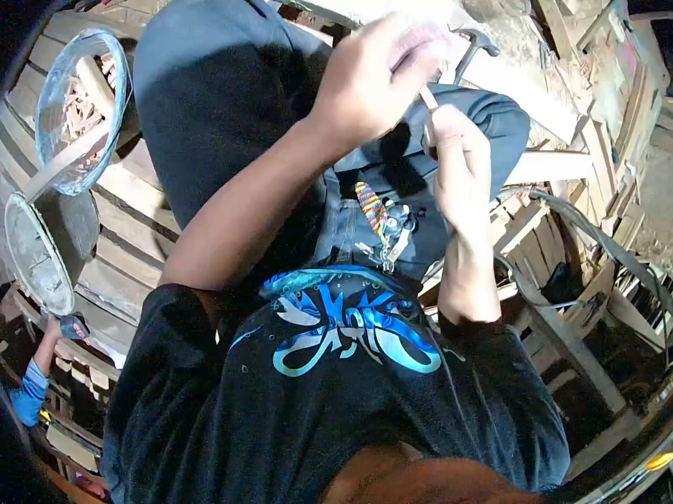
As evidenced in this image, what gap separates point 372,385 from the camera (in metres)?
0.196

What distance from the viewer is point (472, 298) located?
278 millimetres

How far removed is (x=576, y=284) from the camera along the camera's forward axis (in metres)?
0.882

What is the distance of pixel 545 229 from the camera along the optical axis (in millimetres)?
704

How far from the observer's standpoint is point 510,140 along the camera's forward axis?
30.3 cm

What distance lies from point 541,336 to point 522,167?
86.3cm

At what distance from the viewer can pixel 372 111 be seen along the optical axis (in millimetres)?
160

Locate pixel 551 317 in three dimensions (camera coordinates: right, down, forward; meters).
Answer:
(0.543, 0.174, 0.473)

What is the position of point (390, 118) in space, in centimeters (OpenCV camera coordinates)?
(3.9, -10.1, 17.1)

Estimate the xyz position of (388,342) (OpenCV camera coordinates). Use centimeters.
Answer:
(4.7, 8.4, 22.5)

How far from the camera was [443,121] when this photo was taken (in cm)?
16.9

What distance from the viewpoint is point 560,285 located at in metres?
0.878

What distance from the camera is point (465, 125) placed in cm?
17.0
